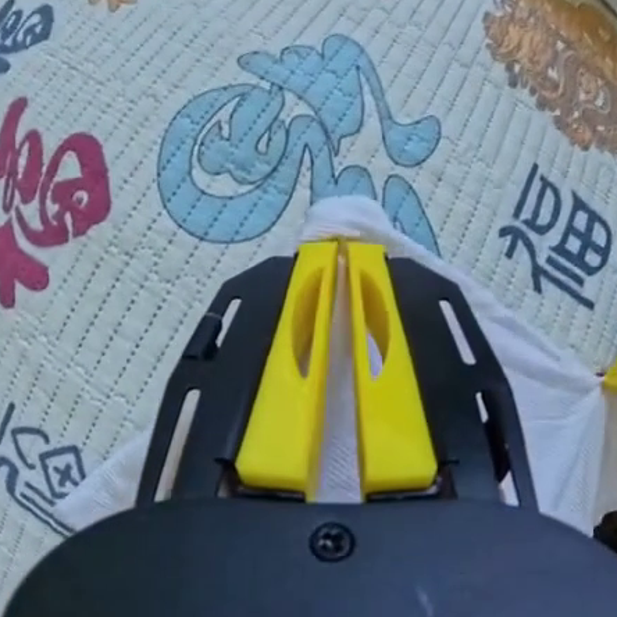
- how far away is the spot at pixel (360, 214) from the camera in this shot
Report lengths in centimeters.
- 22.0 centimeters
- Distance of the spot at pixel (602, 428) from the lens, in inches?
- 9.1 inches
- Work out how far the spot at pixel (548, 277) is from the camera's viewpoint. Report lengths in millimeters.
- 234 millimeters
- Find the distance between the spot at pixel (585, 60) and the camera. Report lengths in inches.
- 9.9 inches
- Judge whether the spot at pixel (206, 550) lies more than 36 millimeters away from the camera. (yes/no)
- yes
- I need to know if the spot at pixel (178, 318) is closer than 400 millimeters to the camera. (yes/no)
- yes
